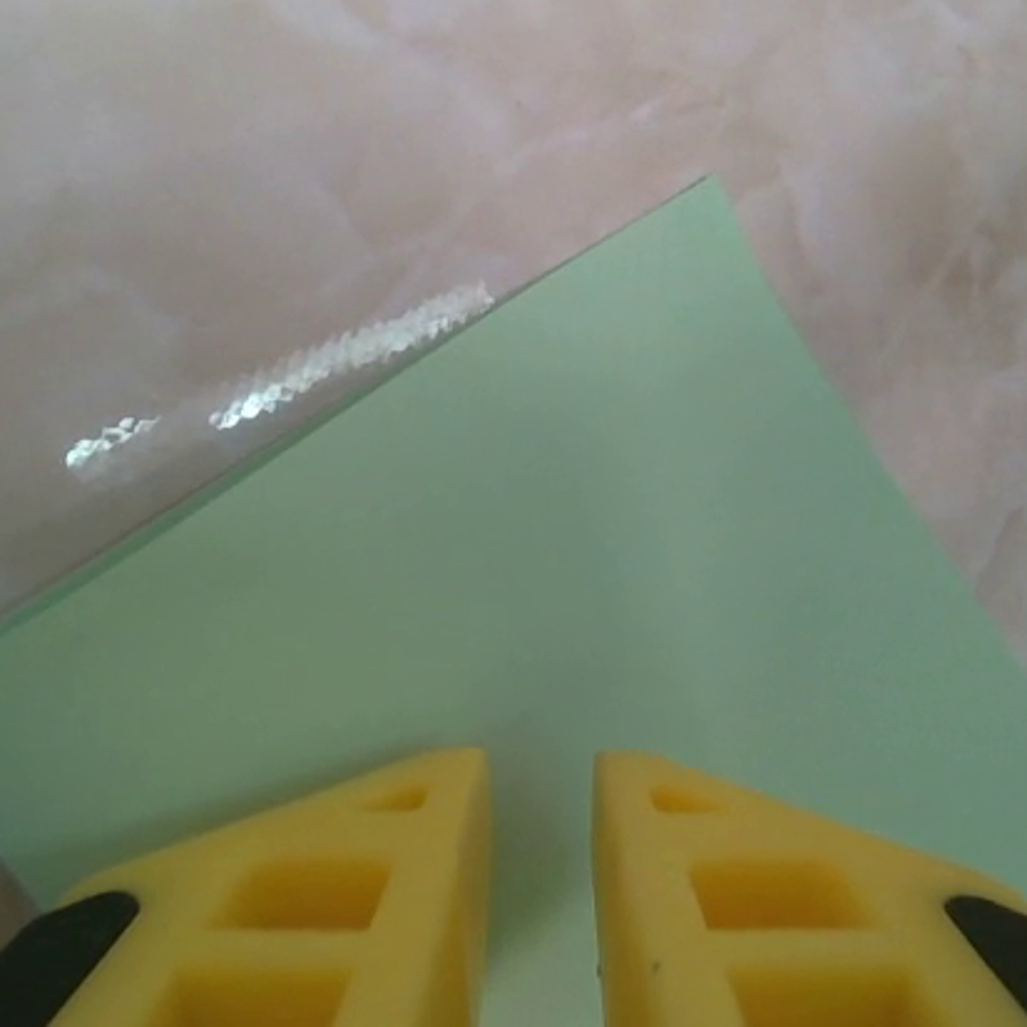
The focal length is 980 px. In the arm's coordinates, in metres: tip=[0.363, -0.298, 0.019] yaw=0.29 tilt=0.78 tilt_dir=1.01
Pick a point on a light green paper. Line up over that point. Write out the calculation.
Light green paper: at (605, 528)
Where the gripper would land: (511, 783)
Offset right in the picture ≈ 0.012 m
Offset up in the picture ≈ 0.025 m
Picture right, in the arm's axes = (cos(yaw), sin(yaw)) = (cos(0.29), sin(0.29)) = (0.958, 0.286)
Picture up, in the arm's axes = (-sin(yaw), cos(yaw)) = (-0.286, 0.958)
Move = offset right × picture right + offset up × picture up = 0.012 × (0.958, 0.286) + 0.025 × (-0.286, 0.958) = (0.004, 0.027) m
Target = tip + move = (0.363, -0.298) + (0.004, 0.027) = (0.367, -0.271) m
Distance to move = √(0.004² + 0.027²) = 0.027 m
Already lined up (within 0.02 m)? 0.027 ≥ 0.02, so no
